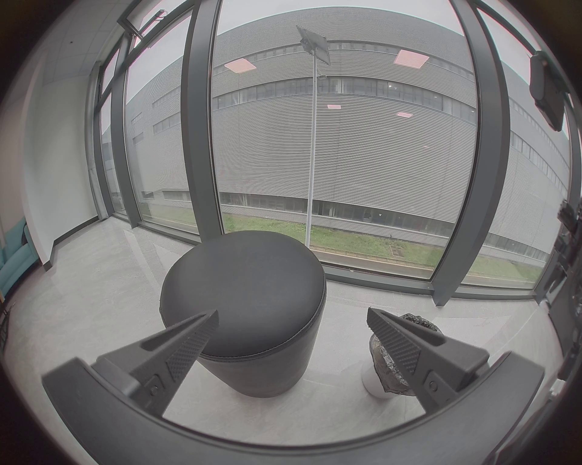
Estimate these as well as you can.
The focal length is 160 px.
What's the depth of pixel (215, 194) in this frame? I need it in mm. 892 millimeters
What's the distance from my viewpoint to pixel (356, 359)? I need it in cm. 47 centimeters
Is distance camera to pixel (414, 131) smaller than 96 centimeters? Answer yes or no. yes
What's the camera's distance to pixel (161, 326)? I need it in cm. 54 centimeters
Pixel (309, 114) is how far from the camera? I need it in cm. 58 centimeters
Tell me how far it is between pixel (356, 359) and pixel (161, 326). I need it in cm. 86 centimeters
